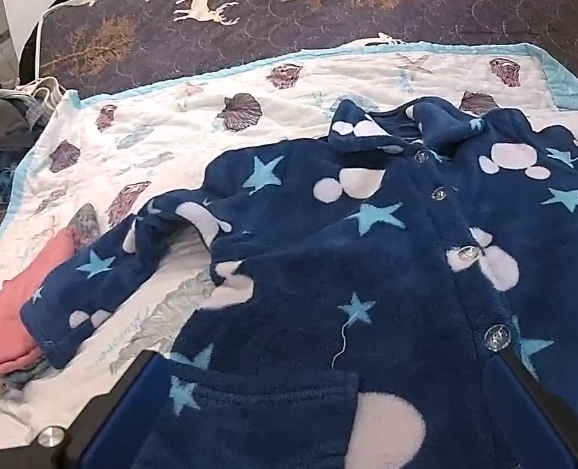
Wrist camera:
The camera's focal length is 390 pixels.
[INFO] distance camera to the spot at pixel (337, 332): 22.5 cm
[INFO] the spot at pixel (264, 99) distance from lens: 81.2 cm
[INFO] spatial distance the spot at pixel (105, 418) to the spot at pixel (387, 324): 18.0 cm
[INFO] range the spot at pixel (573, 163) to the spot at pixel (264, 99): 63.5 cm
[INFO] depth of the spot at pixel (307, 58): 87.1 cm
